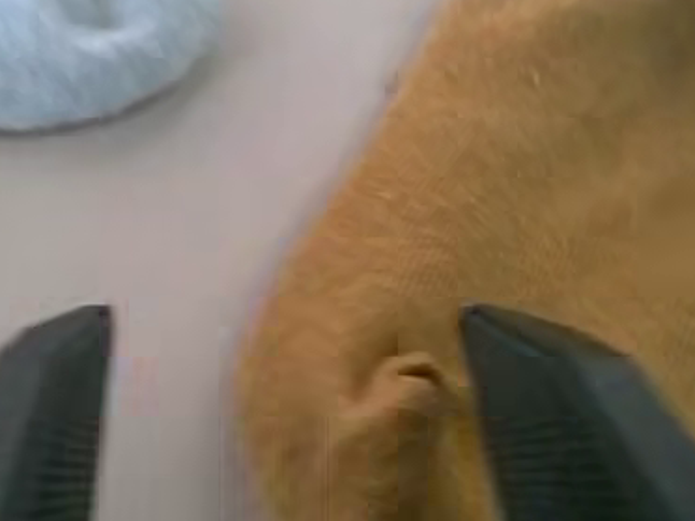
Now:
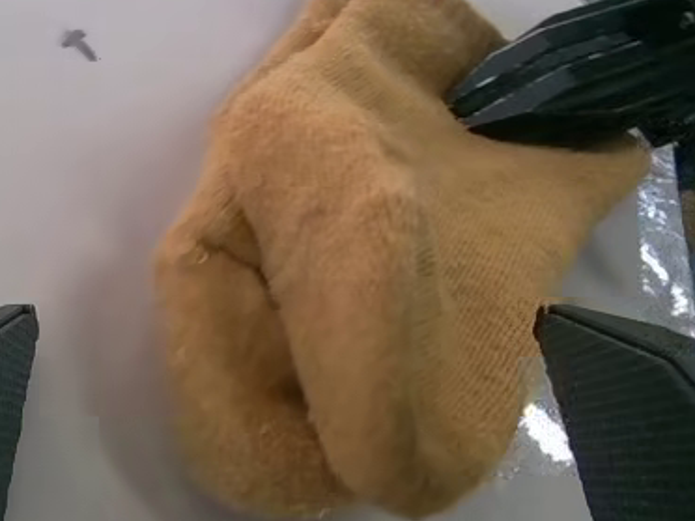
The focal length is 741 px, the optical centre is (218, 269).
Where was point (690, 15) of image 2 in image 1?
out of view
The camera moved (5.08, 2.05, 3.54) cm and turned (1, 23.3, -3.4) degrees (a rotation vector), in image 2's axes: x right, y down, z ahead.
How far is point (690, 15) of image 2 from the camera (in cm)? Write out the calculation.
Same point in image 1: out of view, so can't triangulate
Depth by eye ≈ 18.5 cm
